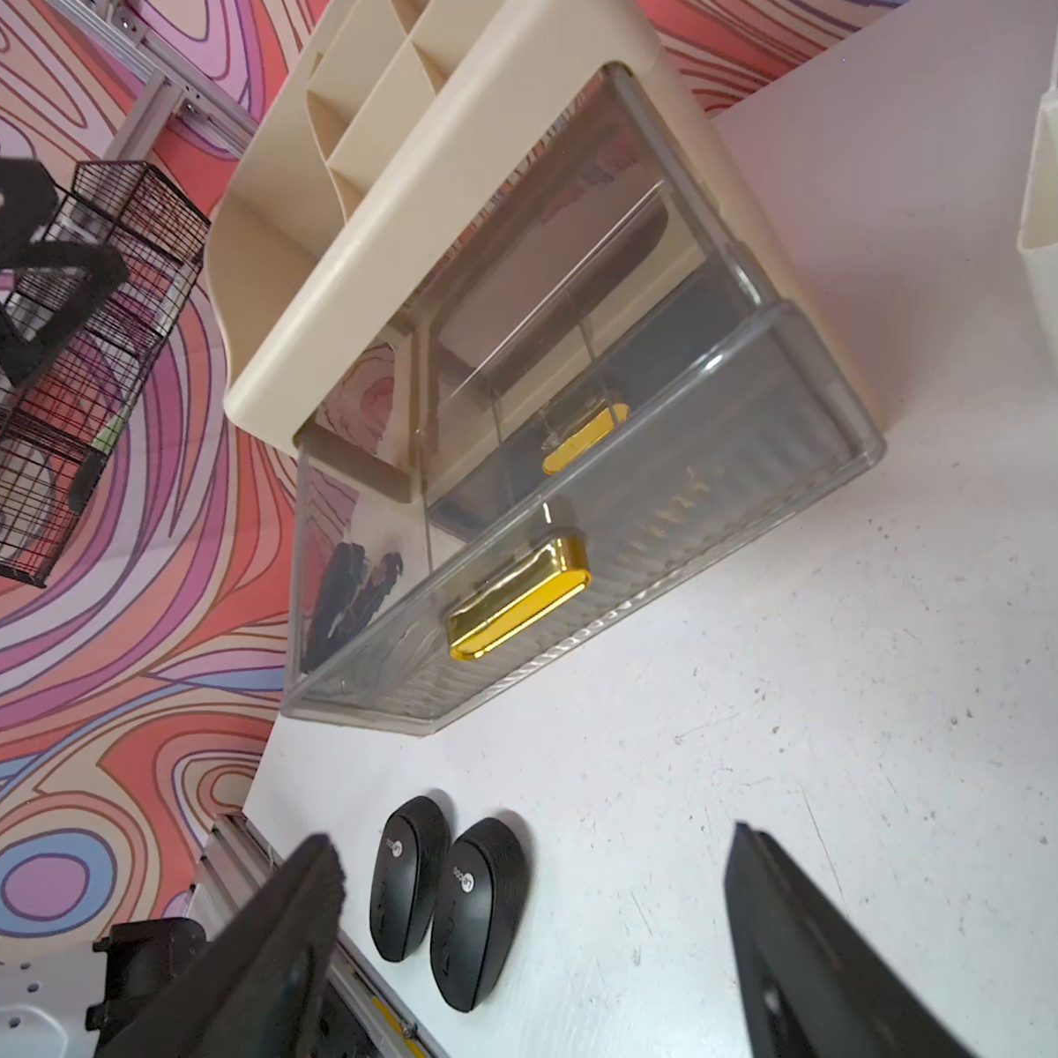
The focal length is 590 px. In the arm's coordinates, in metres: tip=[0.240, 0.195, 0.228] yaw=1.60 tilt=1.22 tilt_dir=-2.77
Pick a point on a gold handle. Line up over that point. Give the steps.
Gold handle: at (548, 575)
Going straight down, the gripper lands at: (932, 936)
Error right in the image ≈ -0.019 m
Error up in the image ≈ 0.068 m
Image right, in the arm's axes = (cos(yaw), sin(yaw)) = (cos(1.60), sin(1.60)) = (-0.029, 1.000)
Image up, in the arm's axes = (-sin(yaw), cos(yaw)) = (-1.000, -0.029)
Move = error right × image right + error up × image up = -0.019 × (-0.029, 1.000) + 0.068 × (-1.000, -0.029) = (-0.067, -0.021) m
New position = tip + move = (0.240, 0.195) + (-0.067, -0.021) = (0.173, 0.174) m
Length of the move = √((-0.067)² + (-0.021)²) = 0.070 m
Lined up already (within 0.02 m)? 0.070 ≥ 0.02, so no
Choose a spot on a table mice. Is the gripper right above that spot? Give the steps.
Table mice: at (484, 875)
Going straight down, the gripper lands at: (932, 936)
Error right in the image ≈ -0.229 m
Error up in the image ≈ 0.034 m
Image right, in the arm's axes = (cos(yaw), sin(yaw)) = (cos(1.60), sin(1.60)) = (-0.029, 1.000)
Image up, in the arm's axes = (-sin(yaw), cos(yaw)) = (-1.000, -0.029)
Move = error right × image right + error up × image up = -0.229 × (-0.029, 1.000) + 0.034 × (-1.000, -0.029) = (-0.027, -0.230) m
New position = tip + move = (0.240, 0.195) + (-0.027, -0.230) = (0.213, -0.035) m
Length of the move = √((-0.027)² + (-0.230)²) = 0.232 m
Lined up (within 0.02 m)? 0.232 ≥ 0.02, so no
